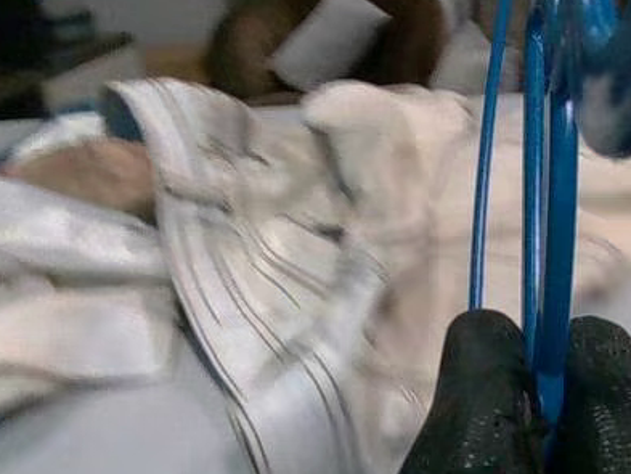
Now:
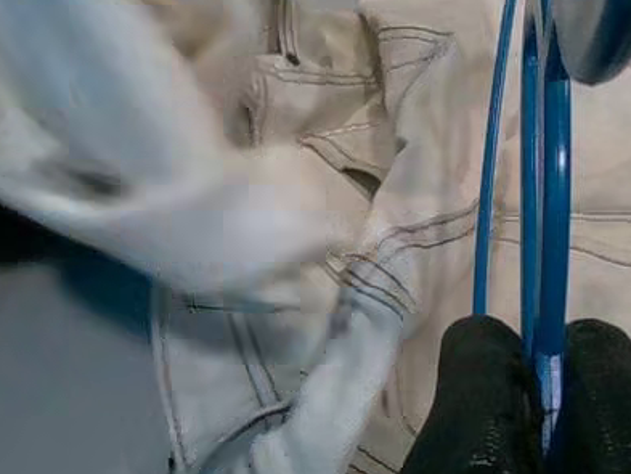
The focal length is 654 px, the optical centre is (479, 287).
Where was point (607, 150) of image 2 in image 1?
[503, 198]
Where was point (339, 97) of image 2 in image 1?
[302, 185]
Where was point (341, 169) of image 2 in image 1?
[314, 230]
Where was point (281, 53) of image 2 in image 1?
[256, 158]
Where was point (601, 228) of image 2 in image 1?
[502, 241]
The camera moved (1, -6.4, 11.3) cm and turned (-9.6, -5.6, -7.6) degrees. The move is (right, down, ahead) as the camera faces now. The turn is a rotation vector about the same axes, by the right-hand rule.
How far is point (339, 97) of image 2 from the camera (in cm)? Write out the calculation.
Match in image 1: (302, 185)
Lens distortion: small
With the camera's turn undone = (302, 185) rotated by (9.6, 5.6, 7.6) degrees = (385, 53)
Disparity in x = 385 - 339 = 46 px
Pixels from centre = 385 - 479 = -94 px
Depth = (focal length * move right - pixels from centre * move ahead) / disparity = (654 * 1 - (-94) * 11.3) / 46 = (654 - (-1062.2)) / 46 = 1716.2 / 46 = 37.3 cm
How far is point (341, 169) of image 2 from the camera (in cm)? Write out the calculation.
Match in image 1: (314, 230)
Lens distortion: small
With the camera's turn undone = (314, 230) rotated by (9.6, 5.6, 7.6) degrees = (393, 102)
Disparity in y = 102 - 169 = -67 px
Pixels from centre = 102 - 287 = -185 px
Depth = (focal length * move down - pixels from centre * move ahead) / disparity = (654 * (-6.4) - (-185) * 11.3) / (-67) = (-4185.6 - (-2090.5)) / (-67) = -2095.1 / (-67) = 31.3 cm
